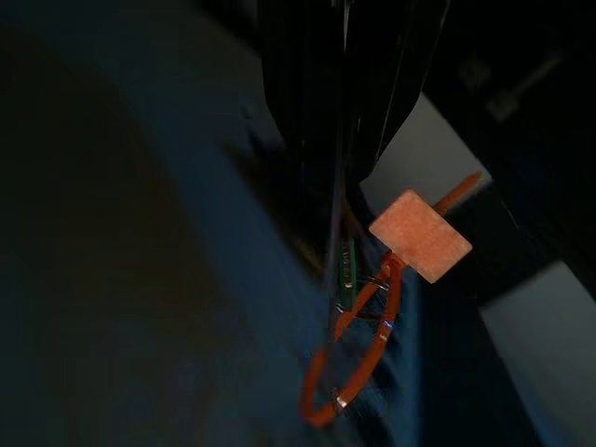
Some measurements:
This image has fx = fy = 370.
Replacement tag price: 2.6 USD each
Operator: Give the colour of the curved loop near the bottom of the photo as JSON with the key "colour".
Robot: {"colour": "orange"}
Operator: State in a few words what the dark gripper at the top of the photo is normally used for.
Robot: Grasping and holding objects
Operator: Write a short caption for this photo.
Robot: Orange loop and tag below a dark gripper
Operator: What distance separates the orange tag at 418,234 from the spot at 413,263? Give it in mm. Reply in plain English.
Robot: Roughly 15mm in a straight line.
Operator: Between the spot at 363,127 and the spot at 413,263, which is at greater depth? Reply in plain English.
Robot: The spot at 413,263 sits farther back.
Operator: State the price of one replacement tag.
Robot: One replacement tag costs 2.6 USD.
